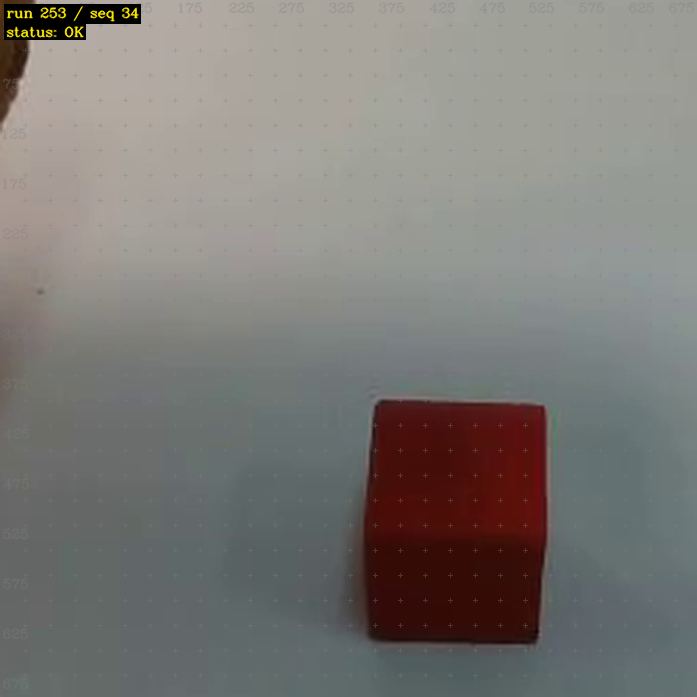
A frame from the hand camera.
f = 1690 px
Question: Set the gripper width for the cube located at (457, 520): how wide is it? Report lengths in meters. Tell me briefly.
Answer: To grasp the cube located at (457, 520), the gripper must open about 0.048 m.

